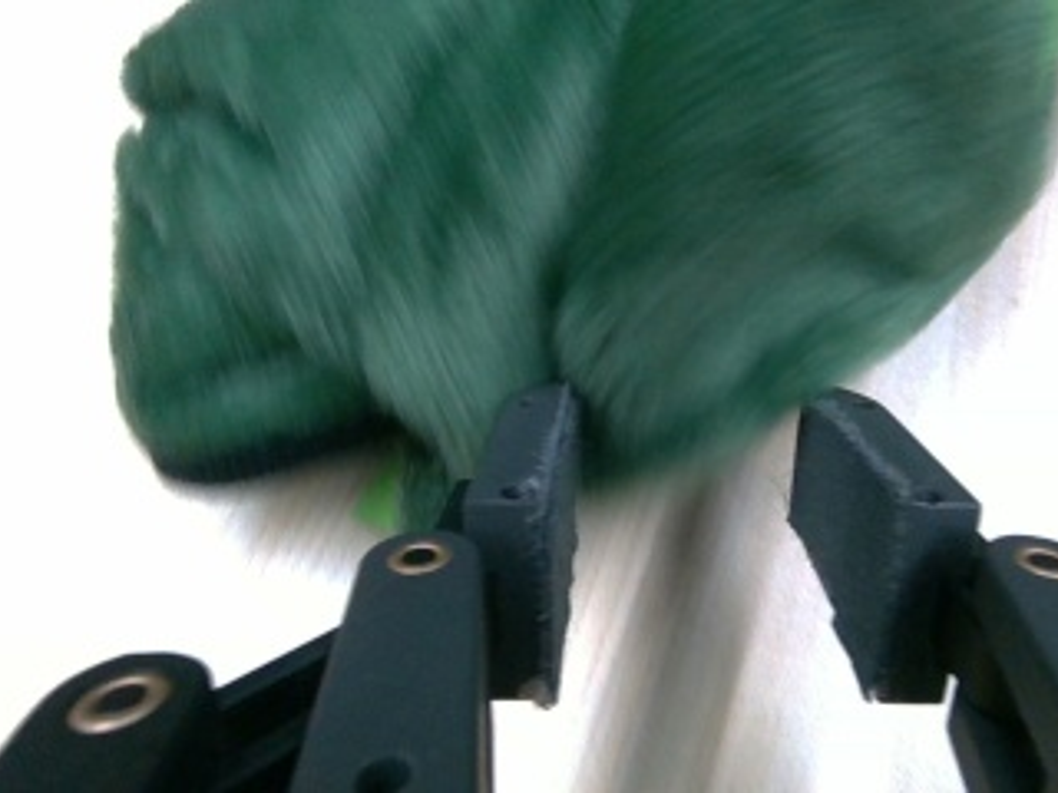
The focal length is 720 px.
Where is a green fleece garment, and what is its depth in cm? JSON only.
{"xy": [646, 199], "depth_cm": 9.2}
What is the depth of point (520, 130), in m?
0.115
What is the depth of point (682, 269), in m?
0.092
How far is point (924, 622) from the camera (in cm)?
7.5
